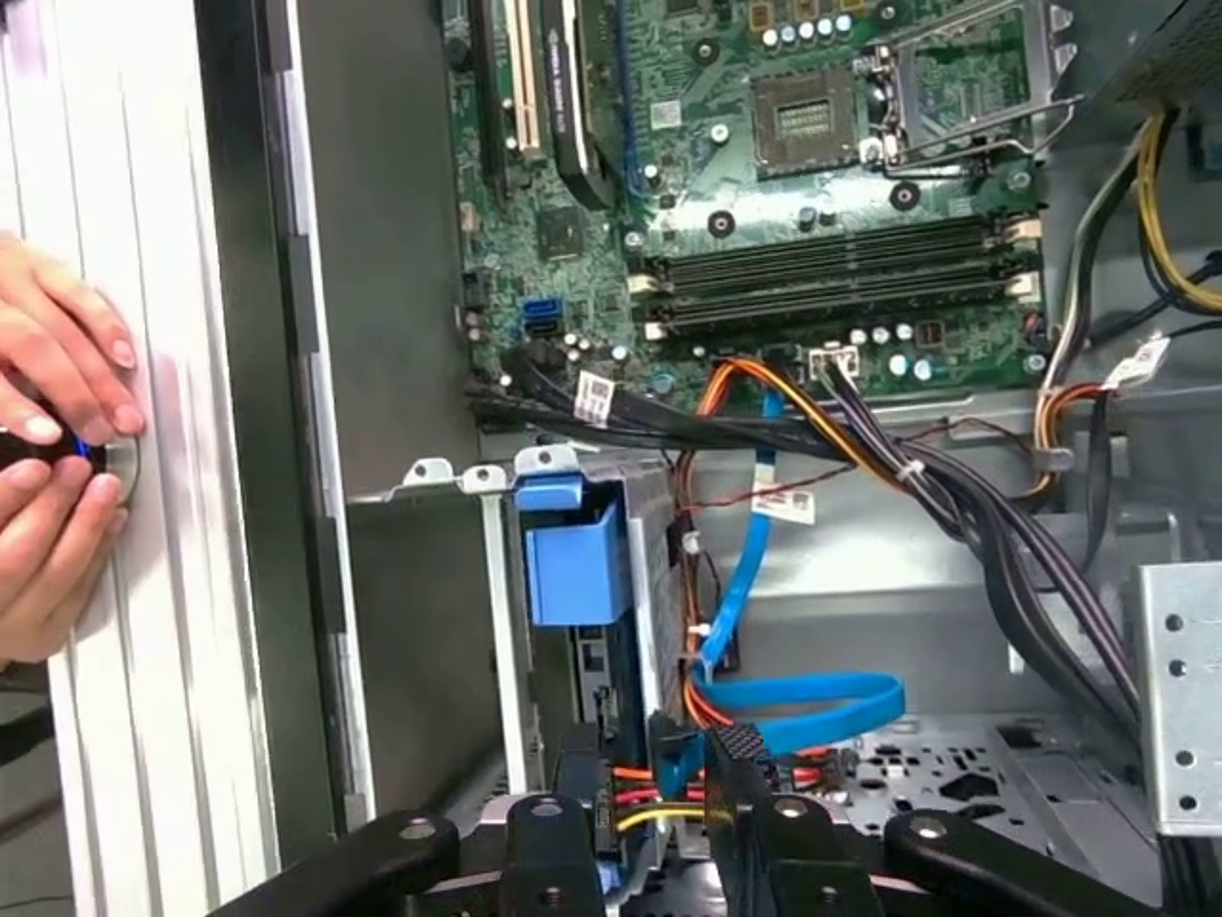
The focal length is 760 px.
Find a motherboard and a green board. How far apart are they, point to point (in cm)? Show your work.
Motherboard: pixel (795, 182), depth ~ 31.8 cm
Green board: pixel (531, 243), depth ~ 34.5 cm
Difference across the image ~ 11.5 cm
Depth difference = 34.5 - 31.8 = 2.7 cm
Distance = sqrt(difference across the image**2 + depth difference**2) = sqrt(11.5**2 + 2.7**2) = 11.8 cm
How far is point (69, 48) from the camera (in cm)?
41.9
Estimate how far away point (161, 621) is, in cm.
42.2
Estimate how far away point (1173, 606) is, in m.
0.164
